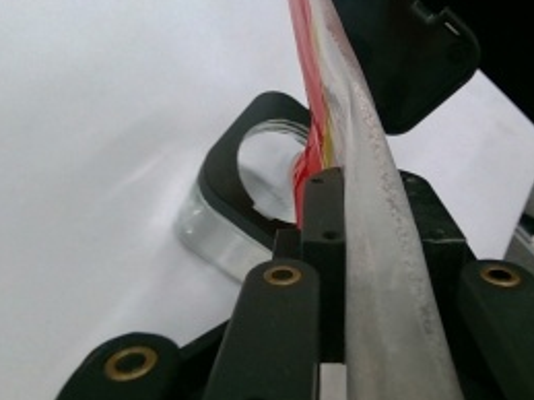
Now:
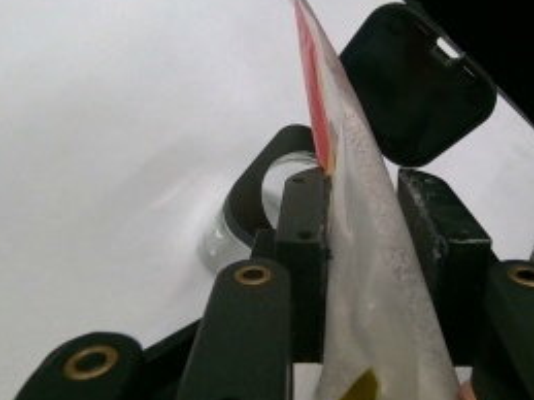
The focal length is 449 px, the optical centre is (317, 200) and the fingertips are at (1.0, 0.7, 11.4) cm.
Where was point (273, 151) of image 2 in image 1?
[248, 119]
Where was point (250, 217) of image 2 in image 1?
[226, 187]
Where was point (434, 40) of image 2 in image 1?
out of view
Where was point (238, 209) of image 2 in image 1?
[214, 181]
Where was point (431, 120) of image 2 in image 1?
[412, 84]
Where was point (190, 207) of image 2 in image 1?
[165, 183]
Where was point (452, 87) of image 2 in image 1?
[434, 46]
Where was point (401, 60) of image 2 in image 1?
[379, 18]
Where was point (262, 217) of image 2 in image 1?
[239, 187]
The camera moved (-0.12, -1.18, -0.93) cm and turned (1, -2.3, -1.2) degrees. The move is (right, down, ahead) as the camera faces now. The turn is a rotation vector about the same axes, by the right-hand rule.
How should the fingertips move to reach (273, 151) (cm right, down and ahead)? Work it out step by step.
Same point in image 1: (248, 119)
Lens distortion: small
With the camera's turn undone = (248, 119) rotated by (-1, 2.3, 1.2) degrees = (268, 126)
Parallax in y = 126 - 151 = -25 px
Pixels from centre = 126 - 200 = -74 px
Depth = (focal length * move down - pixels from centre * move ahead) / parallax = (449 * (-1.18) - (-74) * (-0.93)) / (-25) = (-529.82 - 68.82) / (-25) = -598.64 / (-25) = 23.9 cm
Right of the camera = (x - centre x) * depth / focal length = (273 - 317) * 23.9 / 449 = -2.3 cm
Down from the camera = (y - centre y) * depth / focal length = (151 - 200) * 23.9 / 449 = -2.6 cm
From the fingertips = (right, down, depth) - fingertips = (-2.3, -2.6, 23.9) - (1.0, 0.7, 11.4) = (-3.3, -3.3, 12.5) cm
Between the fingers? no
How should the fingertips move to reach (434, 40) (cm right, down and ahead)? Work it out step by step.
Same point in image 1: out of view, so can't triangulate
Depth by eye ≈ 20.0 cm
Right of the camera = (x - centre x) * depth / focal length = (434 - 317) * 20.0 / 449 = 5.2 cm
Down from the camera = (y - centre y) * depth / focal length = (40 - 200) * 20.0 / 449 = -7.1 cm
From the fingertips = (right, down, depth) - fingertips = (5.2, -7.1, 20.0) - (1.0, 0.7, 11.4) = (4.2, -7.8, 8.6) cm
Between the fingers? no
